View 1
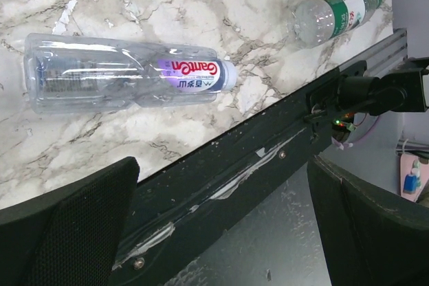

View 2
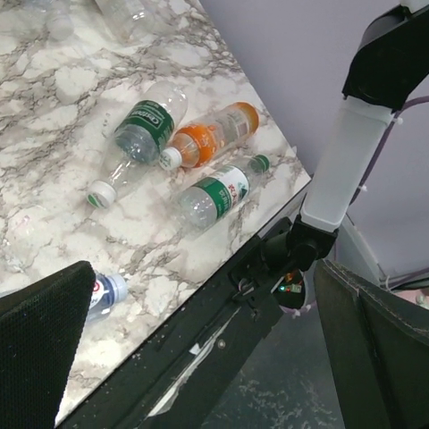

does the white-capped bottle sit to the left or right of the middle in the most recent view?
left
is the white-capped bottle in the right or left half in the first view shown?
left
